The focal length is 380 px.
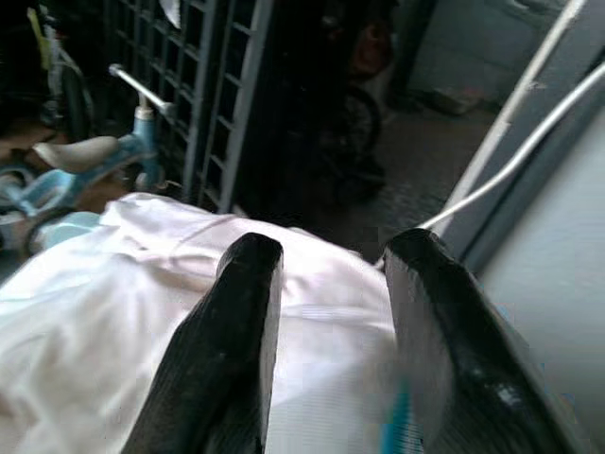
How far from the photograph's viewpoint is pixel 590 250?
21.63 inches

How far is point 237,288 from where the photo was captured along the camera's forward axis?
2.74 inches

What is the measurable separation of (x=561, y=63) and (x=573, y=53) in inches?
0.62

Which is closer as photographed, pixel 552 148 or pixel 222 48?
pixel 552 148

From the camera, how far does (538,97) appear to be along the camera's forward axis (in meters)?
0.52

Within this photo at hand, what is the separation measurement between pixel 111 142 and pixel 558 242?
1.16 m

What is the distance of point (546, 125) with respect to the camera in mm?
499

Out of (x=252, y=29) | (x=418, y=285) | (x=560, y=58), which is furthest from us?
(x=252, y=29)

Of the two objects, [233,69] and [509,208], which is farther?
[233,69]

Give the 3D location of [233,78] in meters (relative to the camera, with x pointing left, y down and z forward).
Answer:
(0.192, -0.392, 1.061)

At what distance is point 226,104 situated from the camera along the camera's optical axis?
3.660 ft

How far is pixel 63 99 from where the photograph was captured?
1.27 metres

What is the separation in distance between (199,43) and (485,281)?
3.273 ft

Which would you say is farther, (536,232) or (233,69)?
(233,69)

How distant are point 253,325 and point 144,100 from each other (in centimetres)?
126.3

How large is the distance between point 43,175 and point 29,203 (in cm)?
9.0

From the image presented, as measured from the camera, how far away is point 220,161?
1.18 metres

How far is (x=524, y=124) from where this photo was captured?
1.759 feet

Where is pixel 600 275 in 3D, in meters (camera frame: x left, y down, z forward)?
(-0.429, 0.081, 0.547)

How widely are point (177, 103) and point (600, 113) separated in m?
1.14

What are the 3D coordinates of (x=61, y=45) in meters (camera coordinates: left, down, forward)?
(0.836, -0.604, 1.331)

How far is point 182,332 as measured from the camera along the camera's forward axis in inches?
2.53

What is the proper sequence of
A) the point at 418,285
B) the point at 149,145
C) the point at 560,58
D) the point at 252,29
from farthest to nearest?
the point at 149,145, the point at 252,29, the point at 560,58, the point at 418,285
